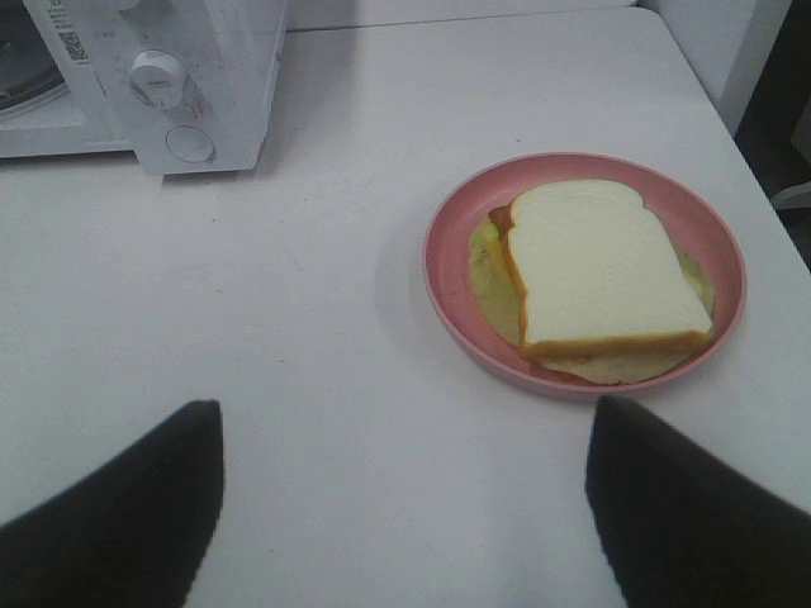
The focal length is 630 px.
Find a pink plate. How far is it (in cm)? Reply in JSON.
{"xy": [442, 252], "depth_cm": 45.3}
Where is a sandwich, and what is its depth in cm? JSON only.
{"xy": [601, 266], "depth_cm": 39.3}
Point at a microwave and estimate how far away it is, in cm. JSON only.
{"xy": [152, 76], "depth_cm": 43.6}
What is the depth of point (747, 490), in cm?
8.5
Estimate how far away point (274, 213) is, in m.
0.51
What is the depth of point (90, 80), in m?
0.46
